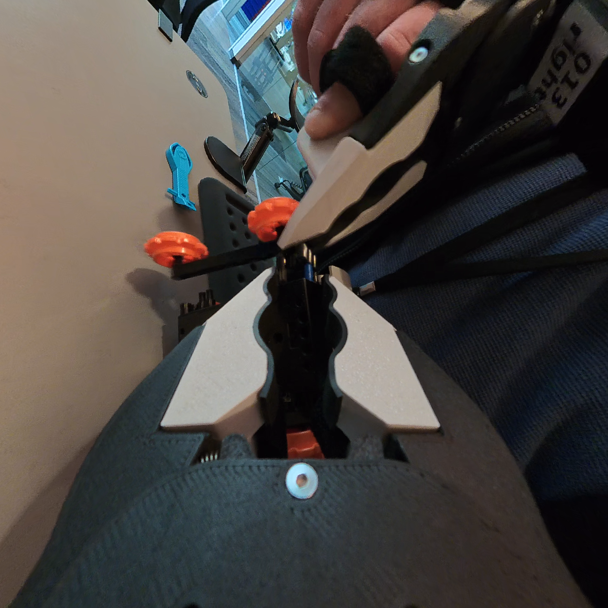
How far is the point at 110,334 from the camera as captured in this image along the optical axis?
0.538ft

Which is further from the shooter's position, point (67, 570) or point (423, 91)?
point (423, 91)

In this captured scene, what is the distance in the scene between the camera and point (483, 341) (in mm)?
176

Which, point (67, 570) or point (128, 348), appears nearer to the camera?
point (67, 570)

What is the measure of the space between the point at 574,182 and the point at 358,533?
0.241 metres

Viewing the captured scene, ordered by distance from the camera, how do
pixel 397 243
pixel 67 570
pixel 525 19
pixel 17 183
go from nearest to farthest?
pixel 67 570 < pixel 525 19 < pixel 17 183 < pixel 397 243

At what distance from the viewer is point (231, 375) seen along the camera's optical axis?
0.248 feet

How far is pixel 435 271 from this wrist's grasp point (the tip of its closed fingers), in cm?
11.5

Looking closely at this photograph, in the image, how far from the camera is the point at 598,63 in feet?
0.342

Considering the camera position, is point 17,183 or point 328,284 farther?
point 17,183

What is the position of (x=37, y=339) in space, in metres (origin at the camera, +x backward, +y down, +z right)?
(-0.135, 0.019, -0.141)

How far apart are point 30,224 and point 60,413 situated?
0.360ft

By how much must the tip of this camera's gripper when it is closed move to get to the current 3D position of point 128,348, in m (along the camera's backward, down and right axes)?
(-0.019, 0.045, -0.117)

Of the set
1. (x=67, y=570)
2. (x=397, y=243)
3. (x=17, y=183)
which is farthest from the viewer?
(x=397, y=243)

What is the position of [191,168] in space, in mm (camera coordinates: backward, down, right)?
(-290, -154, -129)

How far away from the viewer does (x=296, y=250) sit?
5.71 inches

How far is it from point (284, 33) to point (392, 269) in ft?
15.537

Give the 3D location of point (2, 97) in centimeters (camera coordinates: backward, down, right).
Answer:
(-15.9, -12.9, -18.8)

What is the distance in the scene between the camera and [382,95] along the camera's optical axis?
0.115 m

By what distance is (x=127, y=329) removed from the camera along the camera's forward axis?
174 mm

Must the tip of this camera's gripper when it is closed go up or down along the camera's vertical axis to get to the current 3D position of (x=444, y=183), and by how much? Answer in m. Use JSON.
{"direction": "up", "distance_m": 0.084}

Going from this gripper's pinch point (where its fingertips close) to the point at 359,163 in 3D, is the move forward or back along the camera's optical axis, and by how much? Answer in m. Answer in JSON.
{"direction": "back", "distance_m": 0.033}

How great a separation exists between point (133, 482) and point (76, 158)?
0.234 meters

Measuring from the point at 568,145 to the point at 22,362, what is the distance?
29.6cm

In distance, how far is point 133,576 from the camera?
1.52 inches

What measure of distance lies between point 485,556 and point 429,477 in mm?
12

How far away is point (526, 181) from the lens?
18.4 cm
